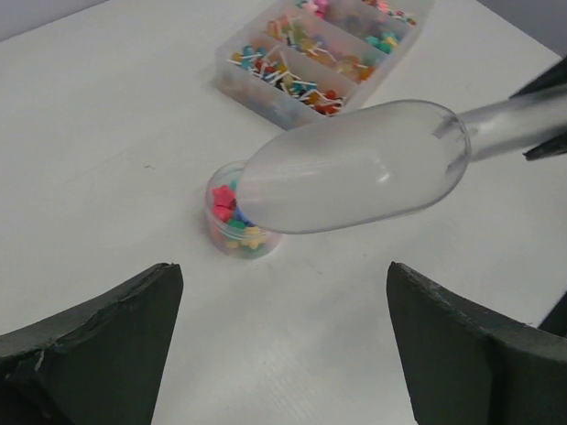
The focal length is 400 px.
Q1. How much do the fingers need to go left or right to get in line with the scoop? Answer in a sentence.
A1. Measured sideways from the fingers, the position of the scoop is 36 mm right.

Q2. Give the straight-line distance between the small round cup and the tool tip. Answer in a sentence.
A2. The gap from the gripper tips to the small round cup is around 247 mm.

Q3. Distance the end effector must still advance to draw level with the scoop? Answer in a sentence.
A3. Moving straight along its axis, the tool tip reaches the level of the scoop after 60 mm.

